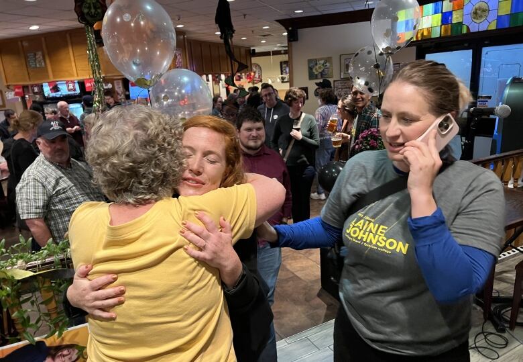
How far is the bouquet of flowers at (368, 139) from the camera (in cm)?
244.1
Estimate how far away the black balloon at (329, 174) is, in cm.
244.3
